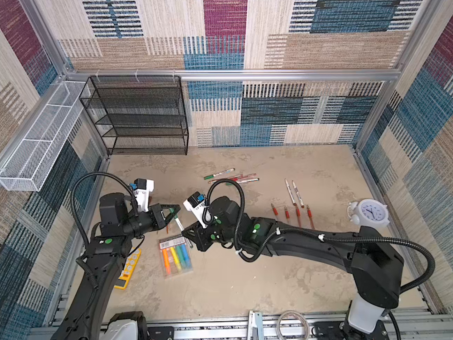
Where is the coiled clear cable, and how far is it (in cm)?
(295, 312), 77.9 cm
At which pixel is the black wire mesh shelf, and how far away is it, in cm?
(133, 115), 111.3 cm
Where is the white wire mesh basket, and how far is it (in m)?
(29, 165), 0.719 m
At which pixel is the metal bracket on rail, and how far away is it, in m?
(255, 338), 0.733 m
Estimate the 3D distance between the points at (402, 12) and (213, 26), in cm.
58.9
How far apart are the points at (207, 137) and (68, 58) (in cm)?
59.7
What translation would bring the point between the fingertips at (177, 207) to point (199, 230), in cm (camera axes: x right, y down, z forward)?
7.5, 4.8, -10.0
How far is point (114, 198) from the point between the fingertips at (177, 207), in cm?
20.2
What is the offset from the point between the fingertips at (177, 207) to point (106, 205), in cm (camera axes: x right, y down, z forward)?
-12.7, -2.6, -18.7
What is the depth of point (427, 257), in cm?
42.8
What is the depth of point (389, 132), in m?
1.034
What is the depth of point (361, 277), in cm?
45.9
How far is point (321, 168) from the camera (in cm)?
114.9
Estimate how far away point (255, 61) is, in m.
0.944
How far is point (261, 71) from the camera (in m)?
0.972
